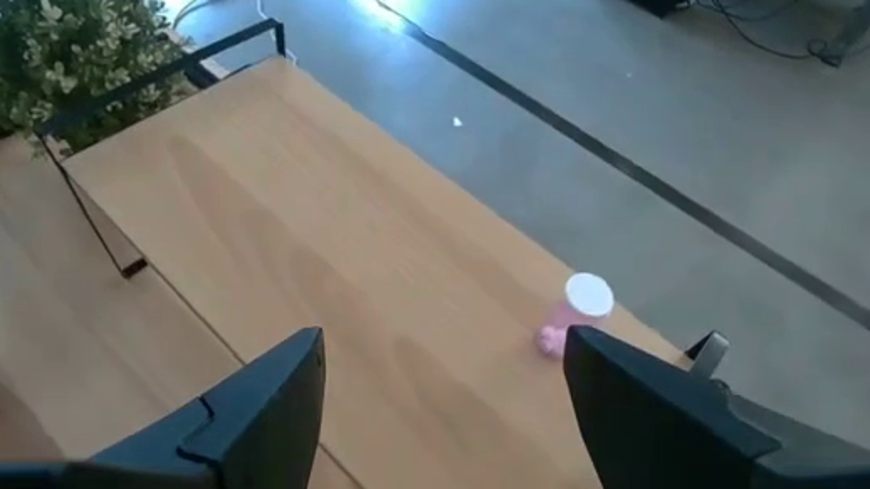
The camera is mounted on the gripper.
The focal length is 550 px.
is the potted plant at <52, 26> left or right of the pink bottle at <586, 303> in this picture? Left
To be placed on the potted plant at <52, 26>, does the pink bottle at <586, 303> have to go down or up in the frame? Up
